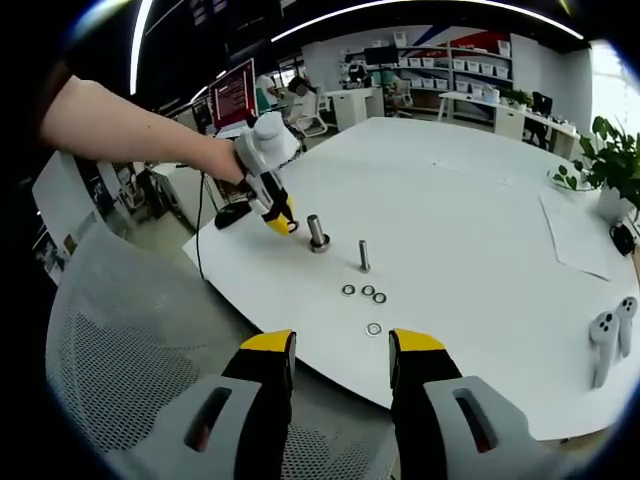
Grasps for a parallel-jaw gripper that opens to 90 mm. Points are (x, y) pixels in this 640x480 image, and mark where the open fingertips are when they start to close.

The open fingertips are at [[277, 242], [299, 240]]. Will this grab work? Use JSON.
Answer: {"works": false, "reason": "misses"}

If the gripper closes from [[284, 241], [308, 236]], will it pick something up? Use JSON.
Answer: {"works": false, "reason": "finger_hits_object"}

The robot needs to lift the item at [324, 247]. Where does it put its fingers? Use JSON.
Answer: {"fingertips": [[306, 235], [326, 228]]}

